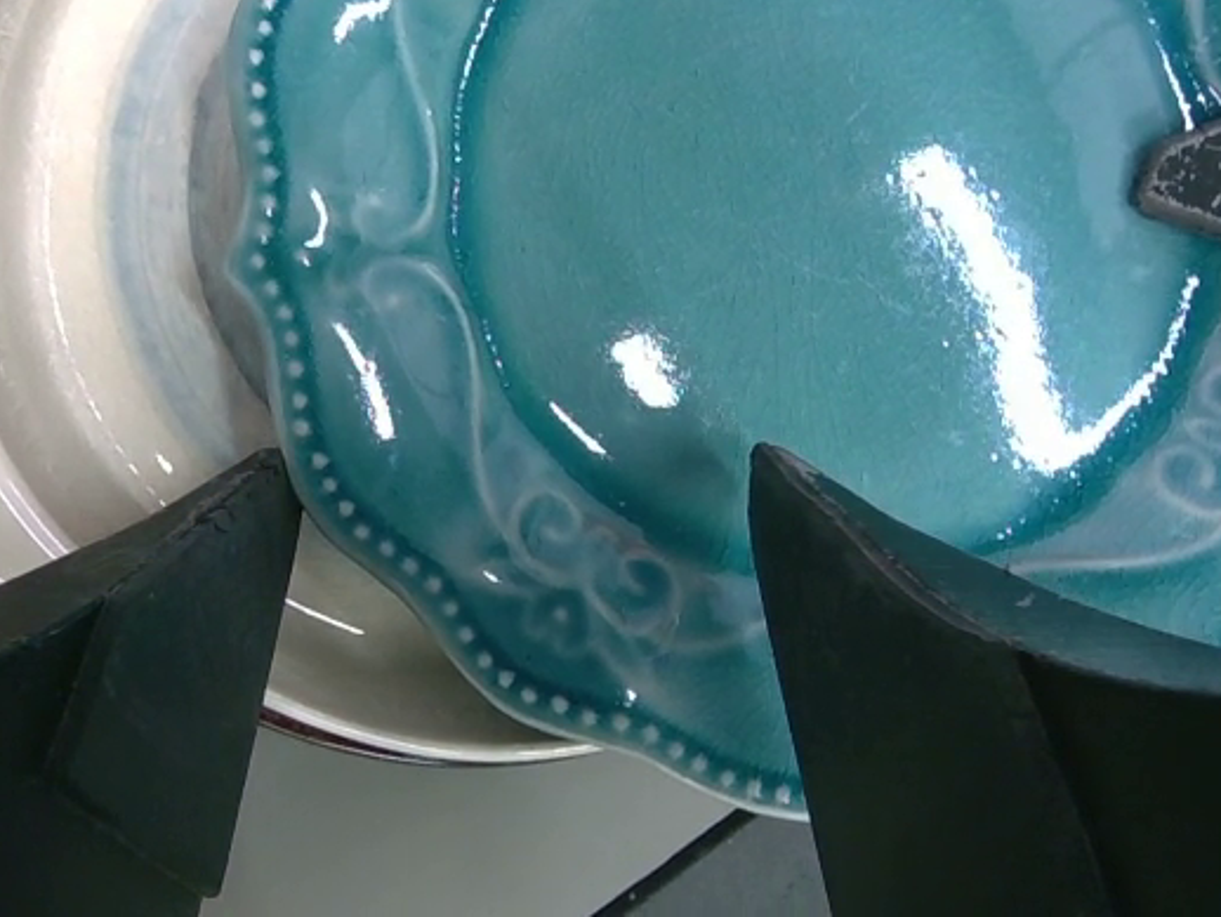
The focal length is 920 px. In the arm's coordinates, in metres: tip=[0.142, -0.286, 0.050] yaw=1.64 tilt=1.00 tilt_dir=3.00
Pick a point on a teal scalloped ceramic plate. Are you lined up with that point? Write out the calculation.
Teal scalloped ceramic plate: at (694, 126)
Going straight down, the gripper lands at: (520, 471)
Error right in the image ≈ 0.032 m
Error up in the image ≈ 0.061 m
Image right, in the arm's axes = (cos(yaw), sin(yaw)) = (cos(1.64), sin(1.64)) = (-0.069, 0.998)
Image up, in the arm's axes = (-sin(yaw), cos(yaw)) = (-0.998, -0.069)
Move = error right * image right + error up * image up = 0.032 * (-0.069, 0.998) + 0.061 * (-0.998, -0.069) = (-0.063, 0.028) m
Target = tip + move = (0.142, -0.286) + (-0.063, 0.028) = (0.079, -0.258) m
Distance to move = sqrt((-0.063)^2 + 0.028^2) = 0.069 m
Lined up (within 0.02 m)? 0.069 >= 0.02, so no
